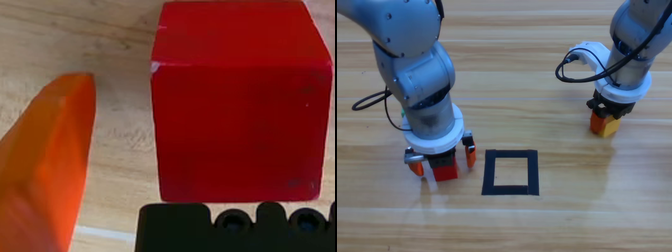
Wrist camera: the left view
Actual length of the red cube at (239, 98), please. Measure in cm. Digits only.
5.4
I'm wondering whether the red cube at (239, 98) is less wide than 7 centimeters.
Yes.
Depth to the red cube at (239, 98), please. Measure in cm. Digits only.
10.7
